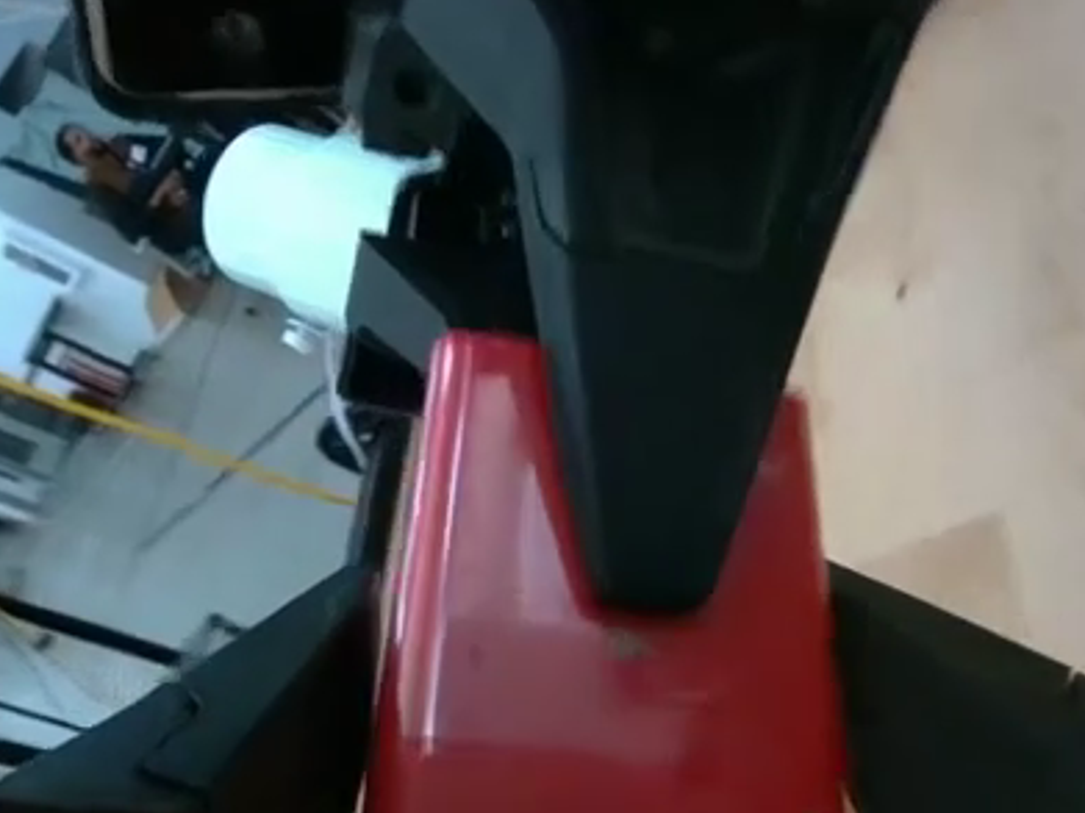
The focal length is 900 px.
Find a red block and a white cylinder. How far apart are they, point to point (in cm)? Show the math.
Red block: at (606, 764), depth ≈ 8.2 cm
White cylinder: at (303, 190), depth ≈ 44.2 cm
Offset in the image plane ≈ 18.5 cm
Depth offset = 44.2 - 8.2 = 36.0 cm
Straight-line distance = √(offset in the image plane² + depth offset²) = √(18.5² + 36.0²) = 40.5 cm
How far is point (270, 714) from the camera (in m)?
0.070
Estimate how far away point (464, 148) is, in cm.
14.8
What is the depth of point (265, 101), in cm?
15.3
